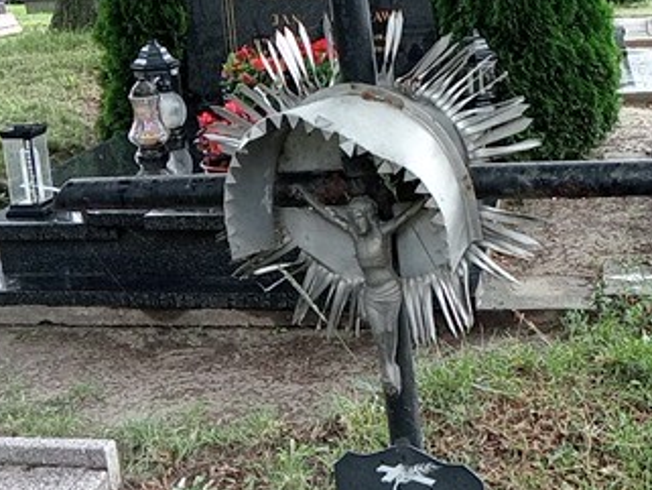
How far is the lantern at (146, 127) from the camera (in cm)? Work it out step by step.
Opposite edges: (150, 81), (147, 174)
True size ≈ 34.9 cm
Size in the image = √((150 − 147)² + (174 − 81)²) = 93 px
Focal length ≈ 1050 px
Depth = focal length × true size / size in the image = 1050 × 34.9 / 93 = 394.0 cm
